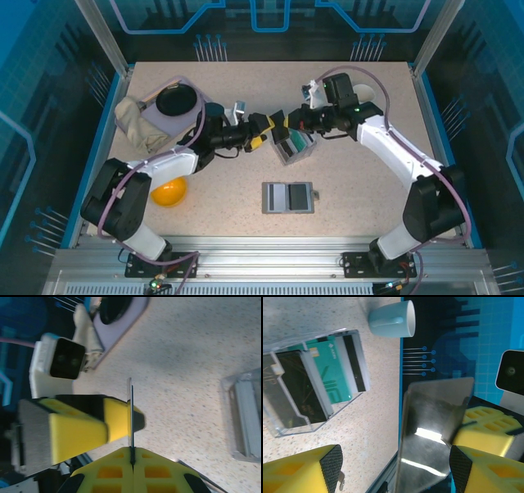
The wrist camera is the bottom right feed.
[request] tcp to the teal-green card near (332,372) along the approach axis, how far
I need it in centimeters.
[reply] 13 centimeters
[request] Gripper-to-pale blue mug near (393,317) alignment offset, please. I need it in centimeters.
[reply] left: 1 centimeter / up: 7 centimeters
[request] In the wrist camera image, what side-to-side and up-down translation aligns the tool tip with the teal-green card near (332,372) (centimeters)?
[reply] left: 8 centimeters / up: 0 centimeters
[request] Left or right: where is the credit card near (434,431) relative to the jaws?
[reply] right
